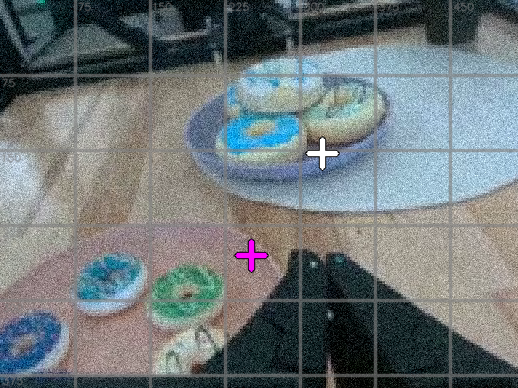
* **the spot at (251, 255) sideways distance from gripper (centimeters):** left by 3
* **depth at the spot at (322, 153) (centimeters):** 44
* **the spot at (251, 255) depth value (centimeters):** 32
